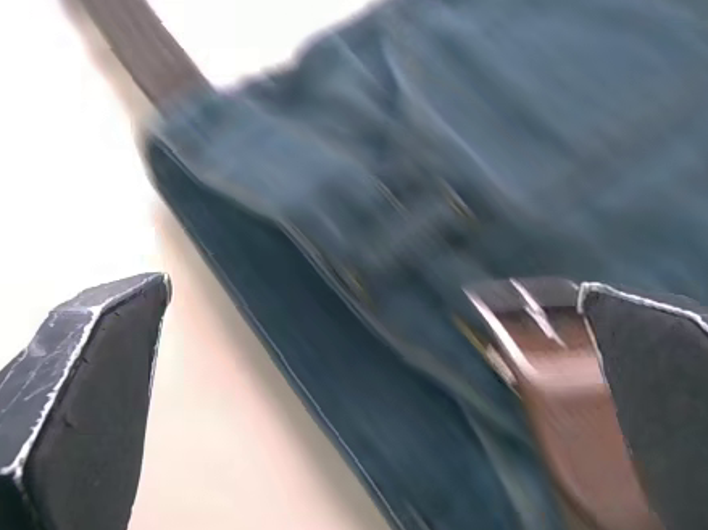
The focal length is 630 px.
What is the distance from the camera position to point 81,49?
0.966ft

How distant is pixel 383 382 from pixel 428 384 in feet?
0.04

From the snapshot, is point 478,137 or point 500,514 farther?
point 478,137

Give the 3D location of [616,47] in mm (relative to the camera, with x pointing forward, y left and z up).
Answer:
(294, -125, 103)

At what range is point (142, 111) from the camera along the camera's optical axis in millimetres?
271

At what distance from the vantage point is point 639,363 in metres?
0.09

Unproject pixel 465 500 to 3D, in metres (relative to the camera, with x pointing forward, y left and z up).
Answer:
(0.176, -0.030, -0.064)

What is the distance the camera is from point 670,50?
290 millimetres

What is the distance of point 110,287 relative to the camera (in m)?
0.09

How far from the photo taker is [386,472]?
177 mm

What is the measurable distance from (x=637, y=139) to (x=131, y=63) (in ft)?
0.74

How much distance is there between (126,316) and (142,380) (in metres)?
0.01

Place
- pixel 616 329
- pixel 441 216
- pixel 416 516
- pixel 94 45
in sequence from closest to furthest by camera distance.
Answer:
pixel 616 329 → pixel 416 516 → pixel 441 216 → pixel 94 45

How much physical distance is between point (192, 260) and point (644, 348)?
168 mm

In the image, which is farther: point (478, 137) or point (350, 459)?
point (478, 137)

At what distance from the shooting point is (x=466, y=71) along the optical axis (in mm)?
281

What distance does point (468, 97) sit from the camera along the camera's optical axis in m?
0.27

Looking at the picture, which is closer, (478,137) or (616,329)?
(616,329)

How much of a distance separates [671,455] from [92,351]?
7.2 centimetres

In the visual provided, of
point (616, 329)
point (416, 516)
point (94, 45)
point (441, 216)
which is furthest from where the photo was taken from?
point (94, 45)

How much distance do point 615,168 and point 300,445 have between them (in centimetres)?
15.8

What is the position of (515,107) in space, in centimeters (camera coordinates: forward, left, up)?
(26.6, -6.9, 6.7)

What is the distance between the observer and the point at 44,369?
0.221 ft
